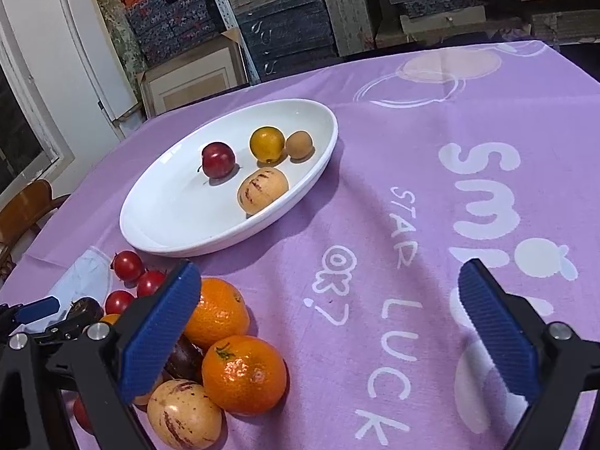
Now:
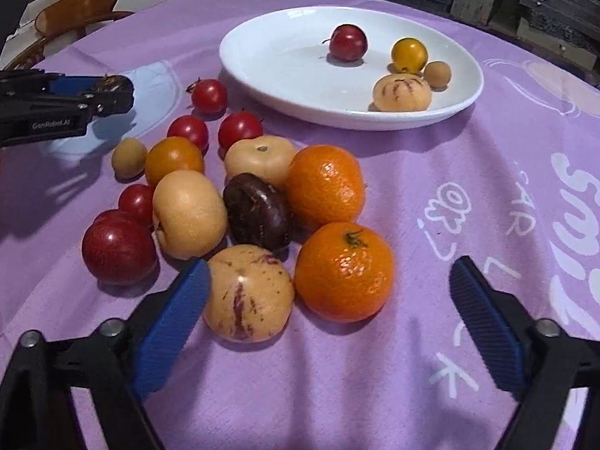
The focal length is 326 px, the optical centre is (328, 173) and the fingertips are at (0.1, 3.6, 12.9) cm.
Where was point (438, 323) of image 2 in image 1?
[348, 384]
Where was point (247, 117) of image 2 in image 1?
[153, 275]
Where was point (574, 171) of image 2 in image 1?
[469, 152]
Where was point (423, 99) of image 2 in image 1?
[275, 187]
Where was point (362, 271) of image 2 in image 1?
[241, 374]
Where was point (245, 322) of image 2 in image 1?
[182, 437]
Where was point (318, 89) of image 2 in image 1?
[203, 220]
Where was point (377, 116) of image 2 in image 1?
[248, 223]
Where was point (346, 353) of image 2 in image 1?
[274, 436]
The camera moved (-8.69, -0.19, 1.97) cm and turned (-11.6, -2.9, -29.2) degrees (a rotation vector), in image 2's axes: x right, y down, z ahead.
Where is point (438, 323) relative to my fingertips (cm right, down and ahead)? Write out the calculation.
In image 1: (348, 384)
Lens distortion: too large to triangulate
Estimated depth ≈ 14.7 cm
Right of the camera ≈ 5.6 cm
Down from the camera ≈ 7.7 cm
From the fingertips = (right, down, depth) − fingertips = (5.6, 7.7, 14.7) − (0.1, 3.6, 12.9) = (5.5, 4.1, 1.8) cm
Between the fingers? no
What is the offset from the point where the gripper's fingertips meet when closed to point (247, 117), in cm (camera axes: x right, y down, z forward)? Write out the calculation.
In image 1: (153, 275)
Lens distortion: too large to triangulate
Estimated depth ≈ 21.5 cm
Right of the camera ≈ -5.5 cm
Down from the camera ≈ -3.8 cm
From the fingertips = (right, down, depth) − fingertips = (-5.5, -3.8, 21.5) − (0.1, 3.6, 12.9) = (-5.6, -7.4, 8.6) cm
Between the fingers? no
